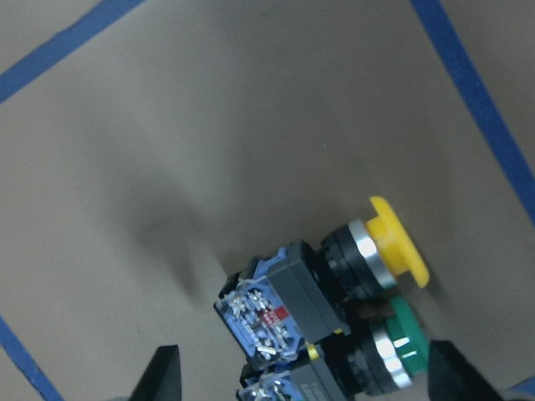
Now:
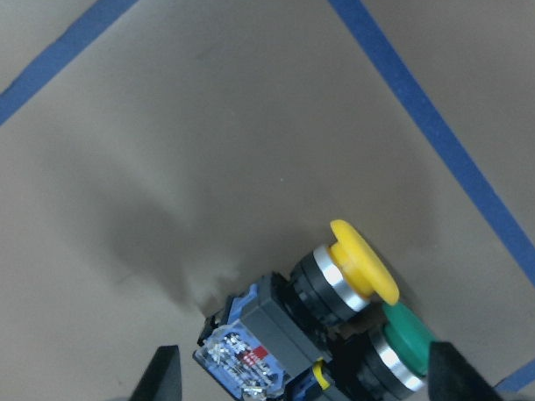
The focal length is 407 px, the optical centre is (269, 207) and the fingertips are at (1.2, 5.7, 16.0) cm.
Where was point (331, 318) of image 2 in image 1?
[358, 290]
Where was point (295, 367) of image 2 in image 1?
[313, 334]
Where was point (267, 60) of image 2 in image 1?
[328, 26]
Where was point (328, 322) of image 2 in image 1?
[354, 294]
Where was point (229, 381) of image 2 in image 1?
[245, 337]
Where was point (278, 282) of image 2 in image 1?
[306, 249]
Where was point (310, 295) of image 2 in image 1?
[339, 263]
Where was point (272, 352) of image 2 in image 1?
[292, 314]
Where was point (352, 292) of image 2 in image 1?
[383, 267]
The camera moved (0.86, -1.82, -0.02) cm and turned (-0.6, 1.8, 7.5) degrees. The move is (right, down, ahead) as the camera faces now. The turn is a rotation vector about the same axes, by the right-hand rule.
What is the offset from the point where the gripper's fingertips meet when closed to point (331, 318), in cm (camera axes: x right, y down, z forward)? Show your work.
Same point in image 1: (358, 290)
Lens distortion: small
With the camera's turn undone = (358, 290) rotated by (0.6, -1.8, -7.5) degrees = (354, 274)
Shift in y = 274 - 318 = -44 px
Pixels from centre = 274 - 207 = 67 px
Depth = (focal length × move down - pixels from centre × move ahead) / shift = (407 × (-1.82) - 67 × (-0.02)) / (-44) = (-740.74 - (-1.34)) / (-44) = -739.4 / (-44) = 16.8 cm
Right of the camera = (x - centre x) × depth / focal length = (331 - 269) × 16.8 / 407 = 2.6 cm
Down from the camera = (y - centre y) × depth / focal length = (318 - 207) × 16.8 / 407 = 4.6 cm
From the fingertips = (right, down, depth) - fingertips = (2.6, 4.6, 16.8) - (1.2, 5.7, 16.0) = (1.4, -1.1, 0.8) cm
Between the fingers? maybe
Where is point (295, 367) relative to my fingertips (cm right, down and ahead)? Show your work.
Same point in image 1: (313, 334)
Lens distortion: small
With the camera's turn undone = (313, 334) rotated by (0.6, -1.8, -7.5) degrees = (316, 323)
Shift in y = 323 - 367 = -44 px
Pixels from centre = 323 - 207 = 116 px
Depth = (focal length × move down - pixels from centre × move ahead) / shift = (407 × (-1.82) - 116 × (-0.02)) / (-44) = (-740.74 - (-2.32)) / (-44) = -738.42 / (-44) = 16.8 cm
Right of the camera = (x - centre x) × depth / focal length = (295 - 269) × 16.8 / 407 = 1.1 cm
Down from the camera = (y - centre y) × depth / focal length = (367 - 207) × 16.8 / 407 = 6.6 cm
From the fingertips = (right, down, depth) - fingertips = (1.1, 6.6, 16.8) - (1.2, 5.7, 16.0) = (-0.1, 0.9, 0.8) cm
Between the fingers? maybe
